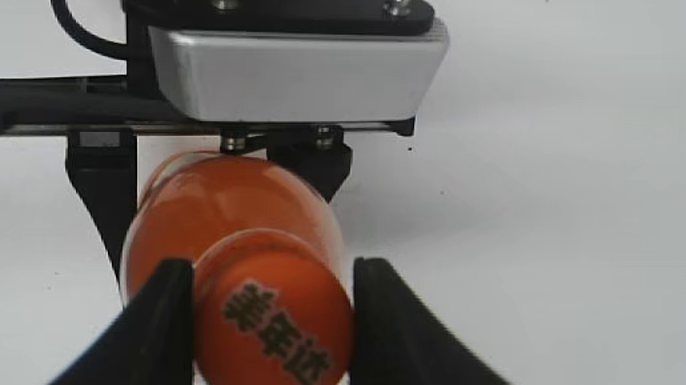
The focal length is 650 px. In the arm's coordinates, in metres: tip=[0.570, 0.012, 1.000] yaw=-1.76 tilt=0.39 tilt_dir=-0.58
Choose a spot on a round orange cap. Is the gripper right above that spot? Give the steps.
Round orange cap: pixel (276, 333)
Going straight down, the gripper lands at: (275, 309)
Gap right in the image ≈ -0.002 m
Gap up in the image ≈ 0.000 m
Image right, in the arm's axes = (cos(yaw), sin(yaw)) = (cos(-1.76), sin(-1.76)) = (-0.188, -0.982)
Image up, in the arm's axes = (-sin(yaw), cos(yaw)) = (0.982, -0.188)
Move = gap right × image right + gap up × image up = -0.002 × (-0.188, -0.982) + 0.000 × (0.982, -0.188) = (0.000, 0.002) m
Goal = tip + move = (0.570, 0.012) + (0.000, 0.002) = (0.570, 0.014) m
Length of the move = √(0.000² + 0.002²) = 0.002 m
Lined up (within 0.02 m)? 0.002 < 0.02, so yes
